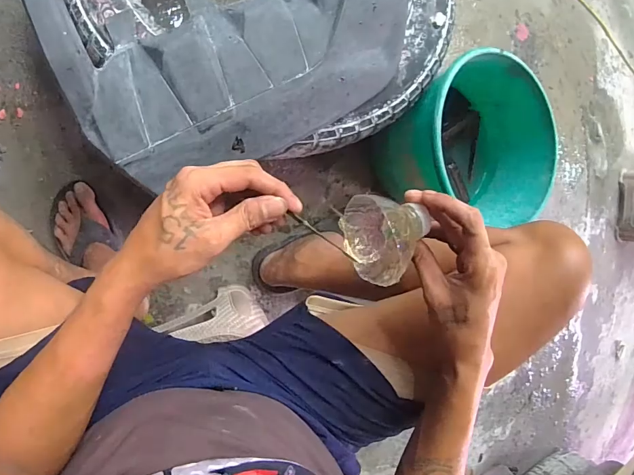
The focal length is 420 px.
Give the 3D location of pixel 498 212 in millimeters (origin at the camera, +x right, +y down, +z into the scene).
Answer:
(323, -35, 685)

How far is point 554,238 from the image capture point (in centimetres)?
38.4

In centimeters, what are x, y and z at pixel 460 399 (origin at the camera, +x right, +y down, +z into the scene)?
(13.7, 14.5, 34.4)

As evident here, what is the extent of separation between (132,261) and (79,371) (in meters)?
0.104

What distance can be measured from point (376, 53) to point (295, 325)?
13.52 inches

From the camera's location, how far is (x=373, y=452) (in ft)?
2.899

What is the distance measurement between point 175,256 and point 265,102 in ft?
0.756

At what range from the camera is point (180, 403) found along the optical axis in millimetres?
339

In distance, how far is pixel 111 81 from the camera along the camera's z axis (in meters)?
0.376

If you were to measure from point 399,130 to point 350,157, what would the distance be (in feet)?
0.464

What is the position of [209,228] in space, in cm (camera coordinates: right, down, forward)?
(-7.8, -0.6, 29.4)

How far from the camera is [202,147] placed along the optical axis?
0.436 meters

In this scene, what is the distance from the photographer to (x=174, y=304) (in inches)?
27.51

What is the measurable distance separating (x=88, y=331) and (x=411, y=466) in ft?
1.091

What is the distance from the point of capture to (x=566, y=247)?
37.0 cm

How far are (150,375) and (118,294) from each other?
15.6cm

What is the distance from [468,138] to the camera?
75.6 cm

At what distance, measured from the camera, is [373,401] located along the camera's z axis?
0.420 metres
